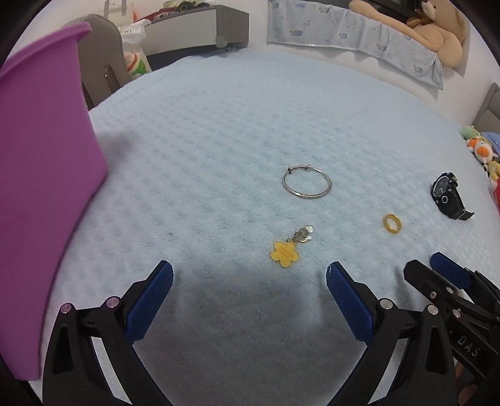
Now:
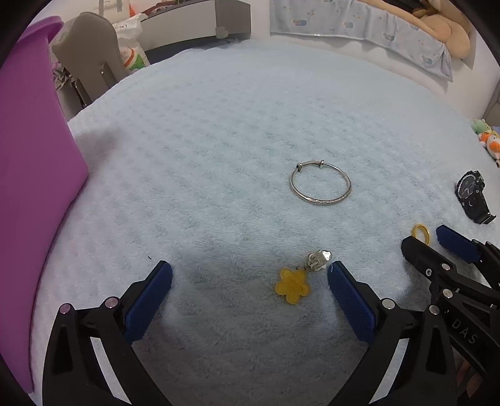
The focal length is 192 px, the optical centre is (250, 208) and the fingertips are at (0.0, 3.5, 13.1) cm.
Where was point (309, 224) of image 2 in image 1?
[298, 211]
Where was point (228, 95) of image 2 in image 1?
[231, 106]
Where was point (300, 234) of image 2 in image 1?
[290, 218]
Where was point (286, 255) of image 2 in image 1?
[280, 232]
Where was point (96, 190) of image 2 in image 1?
[117, 185]
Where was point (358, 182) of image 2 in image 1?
[337, 182]
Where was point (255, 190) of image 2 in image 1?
[256, 186]
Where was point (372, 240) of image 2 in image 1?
[349, 224]
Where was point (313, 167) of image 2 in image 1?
[301, 170]
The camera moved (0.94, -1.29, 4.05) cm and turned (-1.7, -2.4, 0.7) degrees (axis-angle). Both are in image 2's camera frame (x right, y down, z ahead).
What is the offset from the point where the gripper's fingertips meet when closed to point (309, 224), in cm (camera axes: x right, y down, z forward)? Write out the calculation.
In image 1: (298, 211)
Lens distortion: too large to triangulate
Estimated depth ≈ 12.2 cm
Right of the camera ≈ 3.9 cm
Down from the camera ≈ 1.1 cm
Offset = (right, down, depth) - fingertips = (3.9, 1.1, 12.2) - (0.0, 3.5, 13.1) = (3.9, -2.4, -0.9) cm
Would closing now pinch that exact spot? no
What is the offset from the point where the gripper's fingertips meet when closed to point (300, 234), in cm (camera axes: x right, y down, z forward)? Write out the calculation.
In image 1: (290, 218)
Lens distortion: small
Without the rotation = (290, 218) rotated by (1.7, 2.4, -0.7) degrees = (299, 212)
Shift in y = 212 - 234 = -22 px
Pixels from centre = 212 - 208 = 4 px
Depth = (focal length · move down - pixels from centre · move ahead) / shift = (192 · (-1.29) - 4 · 4.05) / (-22) = (-247.68 - 16.2) / (-22) = -263.88 / (-22) = 12.0 cm
Right of the camera = (x - centre x) · depth / focal length = (300 - 250) · 12.0 / 192 = 3.1 cm
Down from the camera = (y - centre y) · depth / focal length = (234 - 208) · 12.0 / 192 = 1.6 cm
Offset = (right, down, depth) - fingertips = (3.1, 1.6, 12.0) - (0.0, 3.5, 13.1) = (3.1, -1.9, -1.1) cm
Would closing now pinch that exact spot? no
